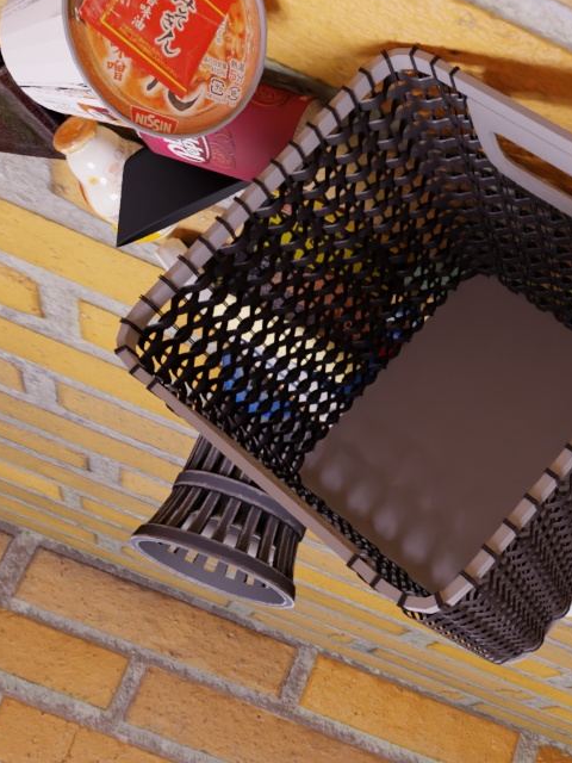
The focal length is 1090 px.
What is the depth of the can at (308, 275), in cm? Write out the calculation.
Opposite edges: (177, 294), (439, 294)
Actual size ≈ 19.9 cm
Size in the image = 439 - 177 = 262 px
Distance = focal length × actual size / size in the image = 1090 × 19.9 / 262 = 82.8 cm
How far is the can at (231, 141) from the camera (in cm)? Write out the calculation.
Opposite edges: (175, 160), (319, 100)
Actual size ≈ 10.1 cm
Size in the image = √((319 - 175)² + (160 - 100)²) = 156 px
Distance = focal length × actual size / size in the image = 1090 × 10.1 / 156 = 70.6 cm
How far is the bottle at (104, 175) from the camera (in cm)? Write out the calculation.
Opposite edges: (79, 117), (153, 241)
Actual size ≈ 10.8 cm
Size in the image = √((153 - 79)² + (241 - 117)²) = 144 px
Distance = focal length × actual size / size in the image = 1090 × 10.8 / 144 = 81.8 cm
